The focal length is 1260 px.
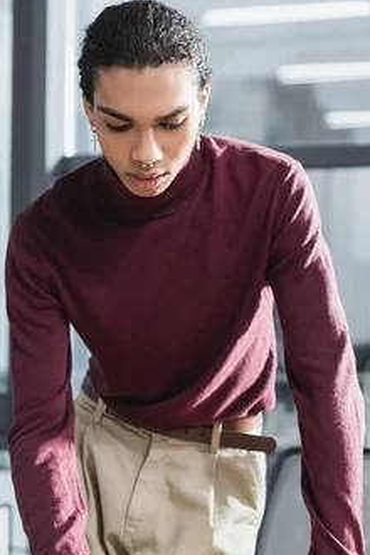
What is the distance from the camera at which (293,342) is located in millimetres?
1698

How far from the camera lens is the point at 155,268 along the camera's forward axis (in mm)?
1789

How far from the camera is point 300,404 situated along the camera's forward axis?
1688 mm

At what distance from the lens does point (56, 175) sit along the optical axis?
10.2ft

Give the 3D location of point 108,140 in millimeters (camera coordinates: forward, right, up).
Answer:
(1623, -98, 176)

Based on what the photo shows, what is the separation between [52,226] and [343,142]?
128 centimetres

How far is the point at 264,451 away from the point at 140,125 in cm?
57

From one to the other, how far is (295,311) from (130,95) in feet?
1.22

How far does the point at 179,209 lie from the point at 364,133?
1218 mm

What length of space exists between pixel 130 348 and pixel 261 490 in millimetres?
333

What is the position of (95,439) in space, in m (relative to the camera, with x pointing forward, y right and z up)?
(1.98, -0.14, -0.25)

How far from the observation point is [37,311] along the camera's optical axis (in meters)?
1.75

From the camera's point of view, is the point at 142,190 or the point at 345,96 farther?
the point at 345,96

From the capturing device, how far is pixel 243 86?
299 centimetres

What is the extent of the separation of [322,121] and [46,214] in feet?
4.22

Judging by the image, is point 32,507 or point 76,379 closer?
point 32,507

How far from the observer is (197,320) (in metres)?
1.81

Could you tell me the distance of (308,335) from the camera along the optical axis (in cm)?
168

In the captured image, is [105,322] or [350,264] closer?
[105,322]

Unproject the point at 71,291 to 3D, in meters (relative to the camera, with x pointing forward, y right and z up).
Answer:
(1.79, -0.16, -0.02)

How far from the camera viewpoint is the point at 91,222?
5.91 ft
